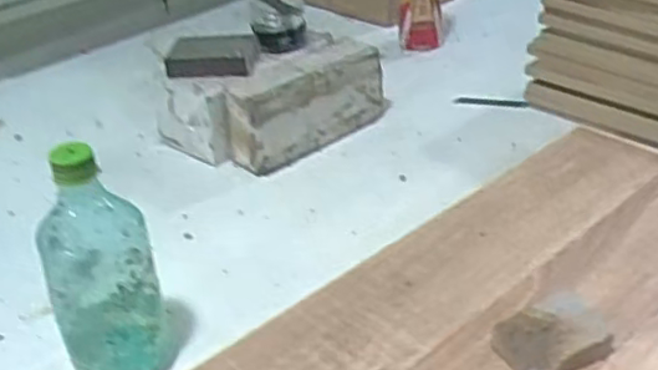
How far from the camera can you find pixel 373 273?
64.1cm

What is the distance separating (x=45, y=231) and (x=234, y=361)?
183mm

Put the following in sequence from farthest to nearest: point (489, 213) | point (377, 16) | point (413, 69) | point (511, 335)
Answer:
point (377, 16) > point (413, 69) > point (489, 213) > point (511, 335)

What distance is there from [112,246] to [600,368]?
0.362 meters

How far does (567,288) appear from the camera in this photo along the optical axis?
608 millimetres

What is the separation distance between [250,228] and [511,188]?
0.894 ft

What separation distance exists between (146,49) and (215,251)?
54.5 cm

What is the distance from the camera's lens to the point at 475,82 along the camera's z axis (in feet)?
3.683

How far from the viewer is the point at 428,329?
57.5 centimetres

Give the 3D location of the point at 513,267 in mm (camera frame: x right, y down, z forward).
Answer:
(154, 69, 633)

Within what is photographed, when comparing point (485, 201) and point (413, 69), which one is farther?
point (413, 69)

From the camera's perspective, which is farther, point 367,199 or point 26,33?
point 26,33

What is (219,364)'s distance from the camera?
1.827 feet

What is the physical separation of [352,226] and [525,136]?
0.284m

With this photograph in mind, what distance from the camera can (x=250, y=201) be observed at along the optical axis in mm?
854

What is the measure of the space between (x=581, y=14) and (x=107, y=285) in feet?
2.088

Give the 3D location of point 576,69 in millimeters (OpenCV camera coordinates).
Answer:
(306, -143, 940)

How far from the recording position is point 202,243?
78.9 cm

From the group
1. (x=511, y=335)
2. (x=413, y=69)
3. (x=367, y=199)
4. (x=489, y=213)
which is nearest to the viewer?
(x=511, y=335)

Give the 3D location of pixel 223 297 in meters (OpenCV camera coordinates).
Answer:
(-0.099, 0.105, 0.721)

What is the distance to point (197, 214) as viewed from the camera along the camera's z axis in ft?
2.757

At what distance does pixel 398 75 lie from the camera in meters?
1.118

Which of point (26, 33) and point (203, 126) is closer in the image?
point (203, 126)
